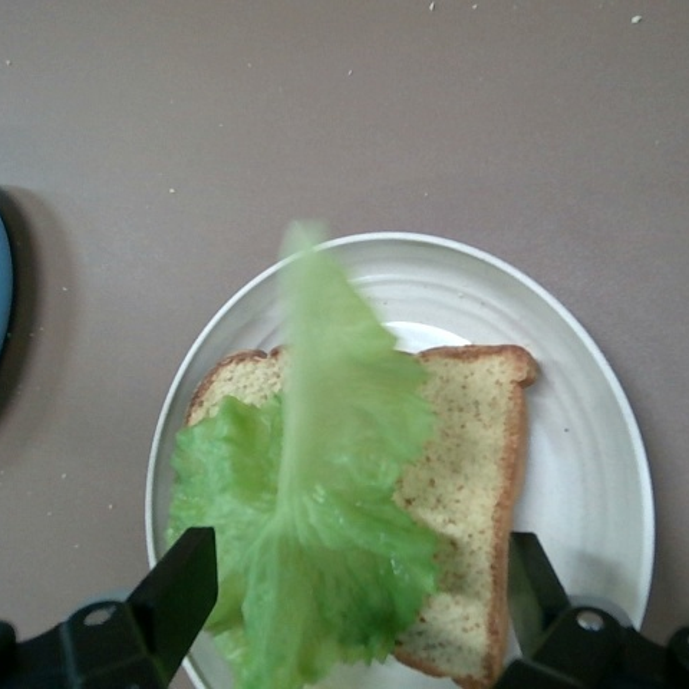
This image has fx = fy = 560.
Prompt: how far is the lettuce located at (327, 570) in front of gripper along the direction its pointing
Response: approximately 0.7 cm

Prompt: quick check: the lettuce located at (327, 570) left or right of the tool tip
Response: left

